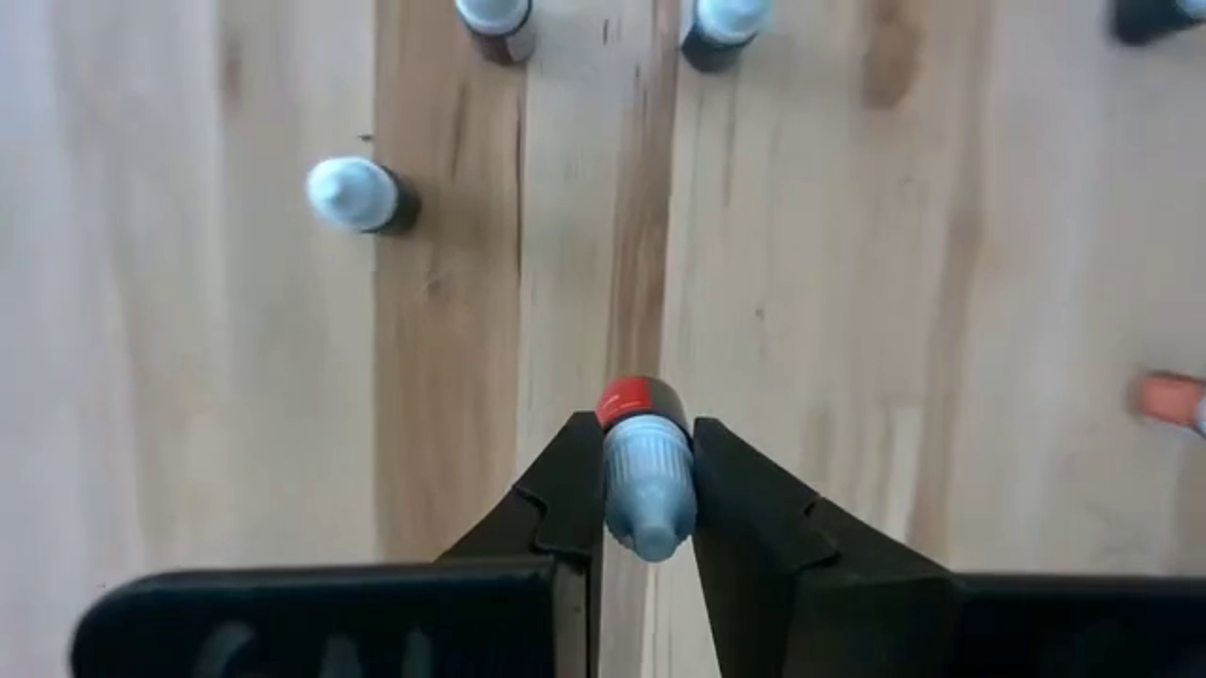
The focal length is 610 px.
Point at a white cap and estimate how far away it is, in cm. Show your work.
Position in the image: (349, 185)
Opposite edges: (308, 193), (398, 193)
Span in the image = 398 − 308 = 90 px
Actual span ≈ 2.1 cm
Depth = focal length × actual span ÷ span in the image = 610 × 2.1 ÷ 90 = 14.2 cm
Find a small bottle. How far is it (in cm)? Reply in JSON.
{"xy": [504, 46], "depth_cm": 16.2}
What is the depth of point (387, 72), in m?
0.174
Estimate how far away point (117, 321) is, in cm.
17.8
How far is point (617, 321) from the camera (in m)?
0.189
